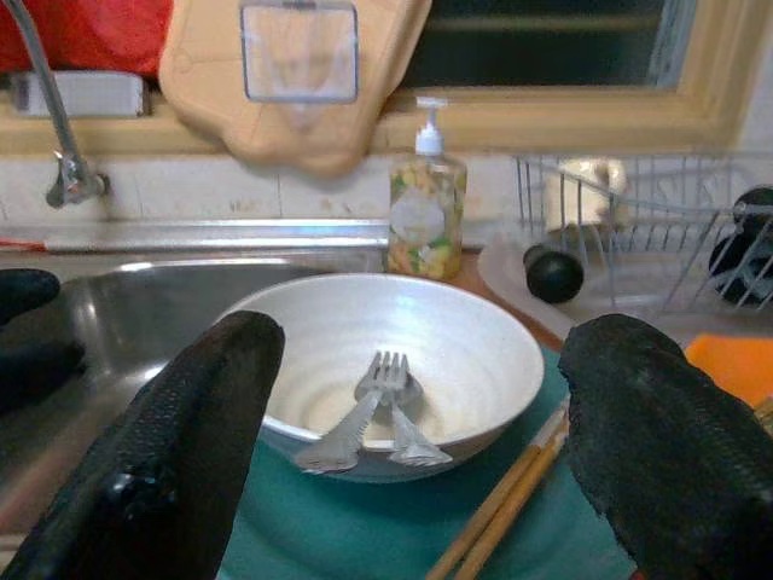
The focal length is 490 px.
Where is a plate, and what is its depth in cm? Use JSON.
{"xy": [304, 526], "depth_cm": 21.5}
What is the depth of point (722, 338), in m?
0.272
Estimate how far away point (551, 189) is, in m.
0.528
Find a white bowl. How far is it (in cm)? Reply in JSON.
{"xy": [476, 363], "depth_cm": 27.7}
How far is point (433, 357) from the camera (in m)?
0.302
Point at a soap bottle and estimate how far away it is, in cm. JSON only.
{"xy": [428, 181], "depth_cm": 49.7}
